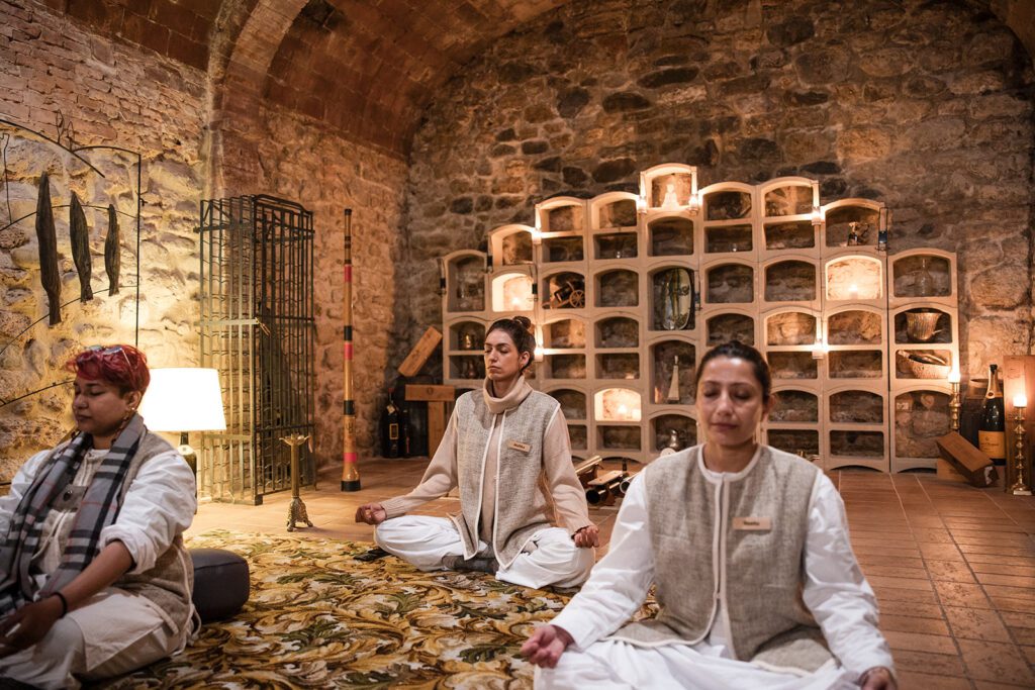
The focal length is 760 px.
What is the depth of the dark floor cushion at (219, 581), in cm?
249.6
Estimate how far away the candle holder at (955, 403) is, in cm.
539.5
